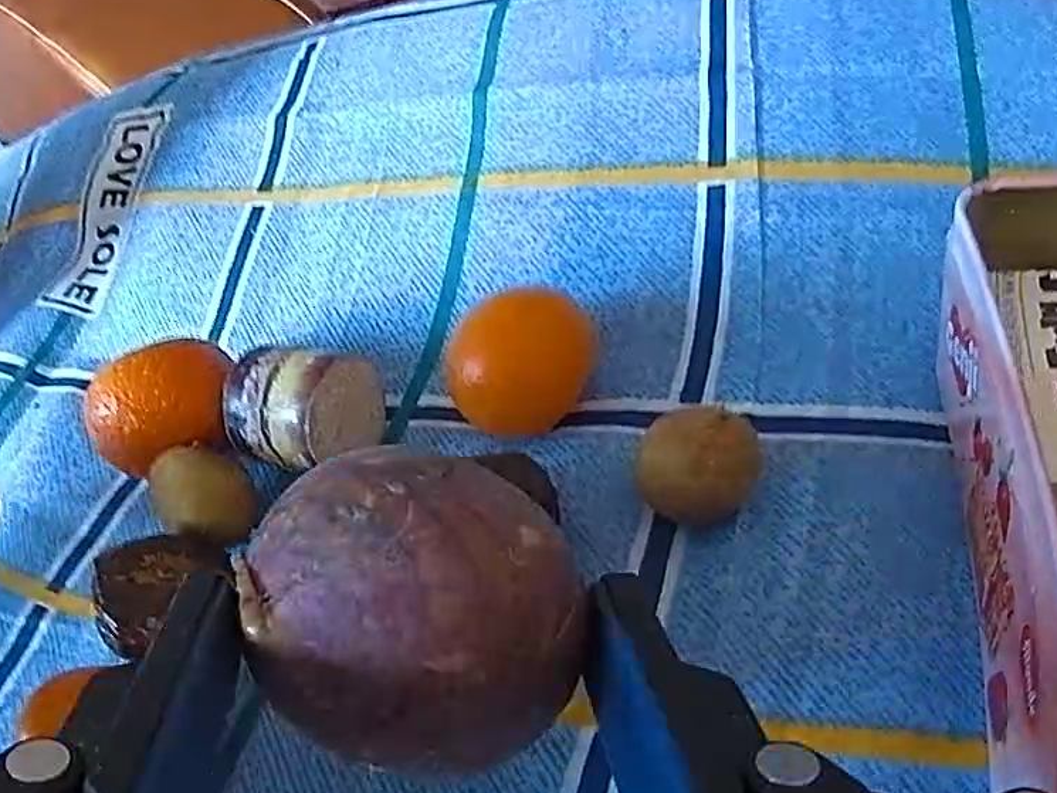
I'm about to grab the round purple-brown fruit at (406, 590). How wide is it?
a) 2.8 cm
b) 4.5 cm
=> b) 4.5 cm
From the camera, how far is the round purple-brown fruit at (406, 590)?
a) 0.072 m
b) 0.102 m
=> b) 0.102 m
